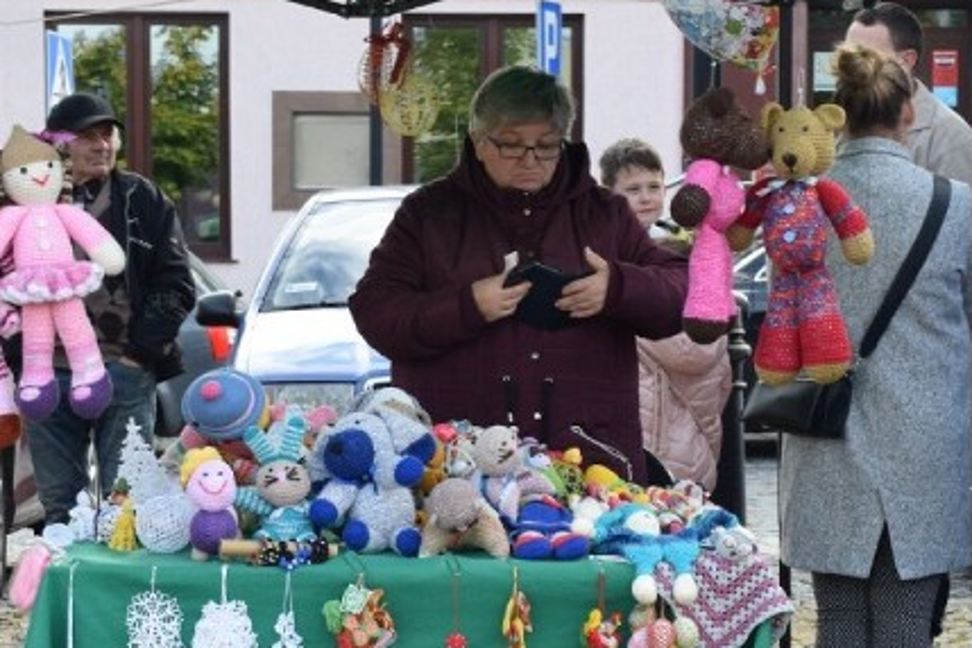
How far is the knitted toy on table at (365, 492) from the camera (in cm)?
476.6
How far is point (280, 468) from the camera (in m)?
4.777
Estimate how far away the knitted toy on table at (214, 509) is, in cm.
471.5
